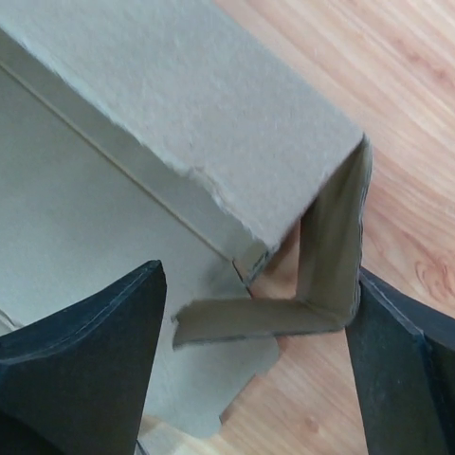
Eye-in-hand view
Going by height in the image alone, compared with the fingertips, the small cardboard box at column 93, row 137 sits higher.
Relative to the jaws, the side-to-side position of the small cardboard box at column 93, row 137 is 0.074 metres left.
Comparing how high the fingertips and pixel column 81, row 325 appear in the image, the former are higher.
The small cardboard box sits 0.203 metres from the camera.
